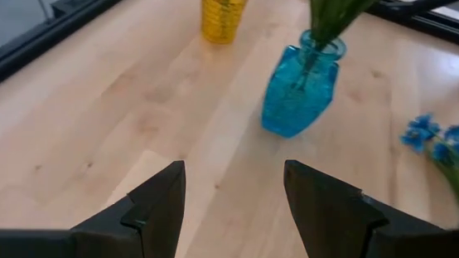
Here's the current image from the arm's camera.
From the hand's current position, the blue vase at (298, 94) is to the right.
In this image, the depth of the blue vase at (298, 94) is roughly 29.2 centimetres.
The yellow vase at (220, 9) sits 36.6 centimetres from the gripper's fingertips.
